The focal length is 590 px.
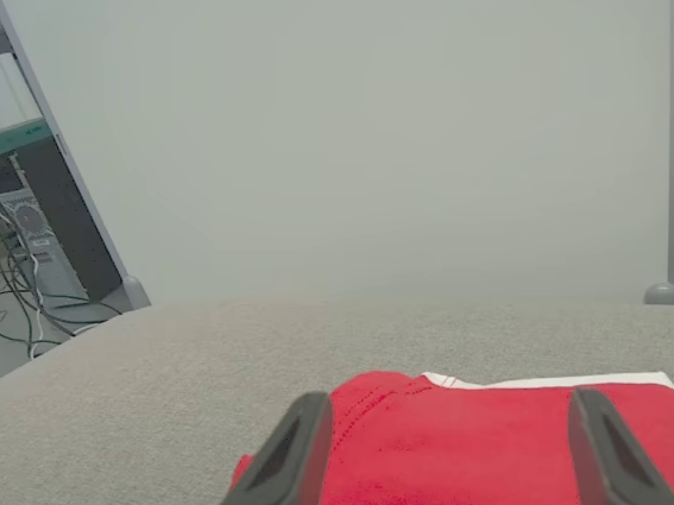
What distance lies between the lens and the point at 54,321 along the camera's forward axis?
1.72 metres

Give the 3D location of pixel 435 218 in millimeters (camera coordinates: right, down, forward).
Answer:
(130, -46, 788)

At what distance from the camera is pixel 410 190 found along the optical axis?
0.79m

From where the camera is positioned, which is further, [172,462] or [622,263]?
[622,263]

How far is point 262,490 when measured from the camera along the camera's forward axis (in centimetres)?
8.2

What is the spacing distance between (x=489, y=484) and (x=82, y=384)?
384mm

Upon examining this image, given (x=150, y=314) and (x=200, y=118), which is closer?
(x=150, y=314)

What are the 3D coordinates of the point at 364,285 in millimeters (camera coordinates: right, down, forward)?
(40, 50, 897)

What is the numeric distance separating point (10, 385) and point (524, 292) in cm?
56.7

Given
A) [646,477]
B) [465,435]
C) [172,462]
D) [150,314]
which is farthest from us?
[150,314]

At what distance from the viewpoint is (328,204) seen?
880mm

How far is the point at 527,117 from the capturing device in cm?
67.4

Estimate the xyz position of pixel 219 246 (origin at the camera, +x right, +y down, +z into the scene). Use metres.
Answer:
(-0.192, -0.005, 1.042)

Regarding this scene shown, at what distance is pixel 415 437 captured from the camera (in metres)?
0.20

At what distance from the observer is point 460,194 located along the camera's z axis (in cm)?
75.6

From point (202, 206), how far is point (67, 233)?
84.9 centimetres

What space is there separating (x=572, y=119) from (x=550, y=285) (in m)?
0.20

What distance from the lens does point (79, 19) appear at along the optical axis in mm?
997

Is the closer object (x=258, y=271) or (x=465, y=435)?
(x=465, y=435)

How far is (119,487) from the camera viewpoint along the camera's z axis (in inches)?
12.55

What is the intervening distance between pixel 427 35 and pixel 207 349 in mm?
445

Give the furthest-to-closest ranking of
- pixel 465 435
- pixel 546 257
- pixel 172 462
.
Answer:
pixel 546 257 → pixel 172 462 → pixel 465 435

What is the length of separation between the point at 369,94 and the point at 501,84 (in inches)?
6.80
